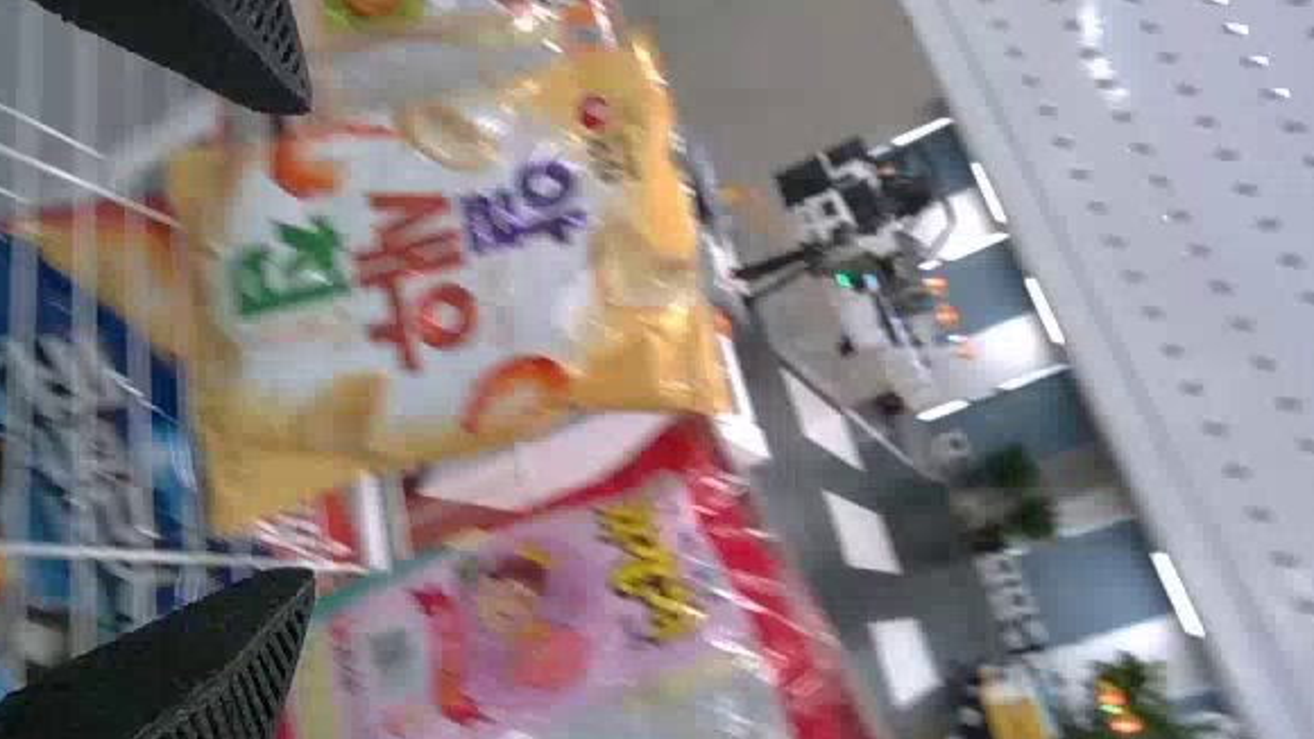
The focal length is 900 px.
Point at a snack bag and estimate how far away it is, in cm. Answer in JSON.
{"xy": [436, 273], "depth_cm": 38.9}
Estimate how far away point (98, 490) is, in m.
0.387
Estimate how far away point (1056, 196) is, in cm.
36.0
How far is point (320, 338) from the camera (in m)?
0.381
